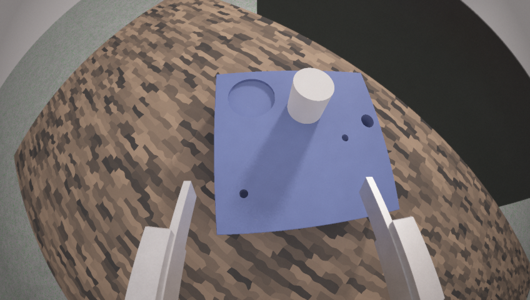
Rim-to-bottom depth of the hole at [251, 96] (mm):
4 mm
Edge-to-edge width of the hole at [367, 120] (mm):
16 mm
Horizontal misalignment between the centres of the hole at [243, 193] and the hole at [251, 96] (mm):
98 mm
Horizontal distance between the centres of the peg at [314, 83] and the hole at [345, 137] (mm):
50 mm
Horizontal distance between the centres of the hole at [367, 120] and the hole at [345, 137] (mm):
37 mm
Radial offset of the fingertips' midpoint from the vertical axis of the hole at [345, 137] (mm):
92 mm
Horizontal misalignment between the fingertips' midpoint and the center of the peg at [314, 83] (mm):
96 mm
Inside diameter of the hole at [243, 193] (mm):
8 mm
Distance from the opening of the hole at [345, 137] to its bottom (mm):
7 mm
